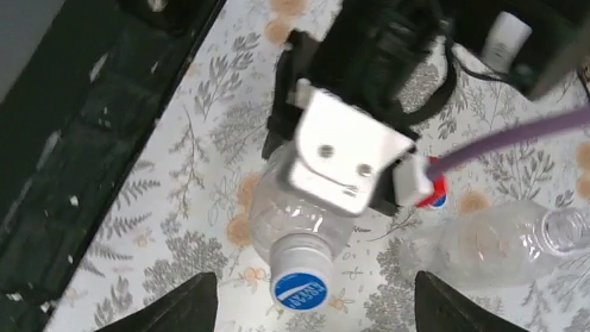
Operator: Identify which is larger in the physical world, the cap at (301, 257) or the bottle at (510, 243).
Robot: bottle
Operator: Using the cap at (301, 257) as the anchor, say whether the bottle is right or left of it in the image.
Robot: right
Operator: In comparison to the bottle, how is the cap at (301, 257) placed relative to the camera: closer or farther?
Robot: closer
